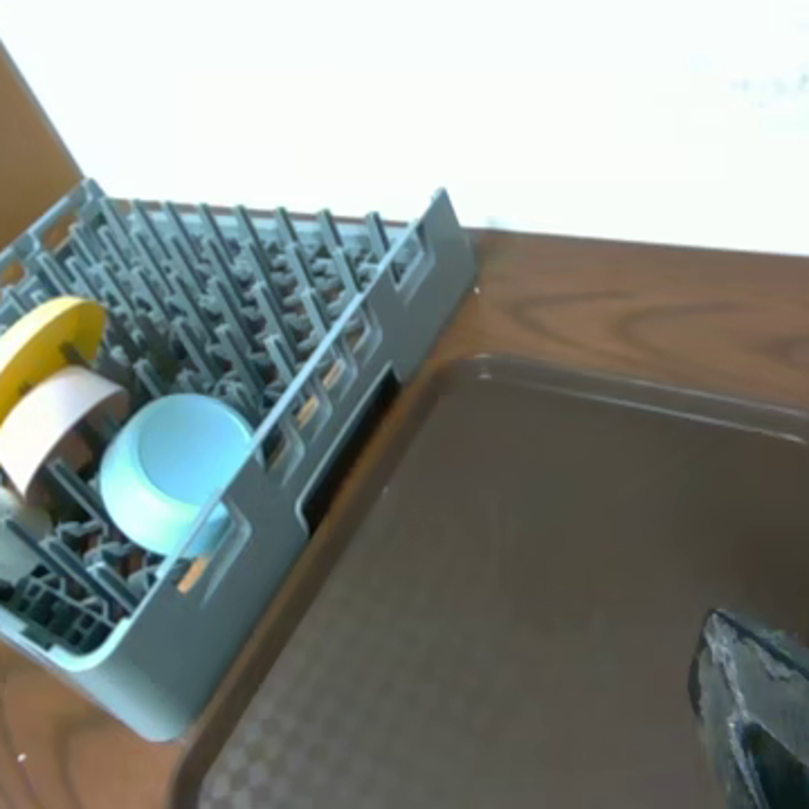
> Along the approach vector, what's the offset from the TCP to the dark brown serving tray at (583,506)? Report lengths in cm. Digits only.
33.5
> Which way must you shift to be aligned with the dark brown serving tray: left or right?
right
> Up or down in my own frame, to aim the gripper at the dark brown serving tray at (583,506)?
down
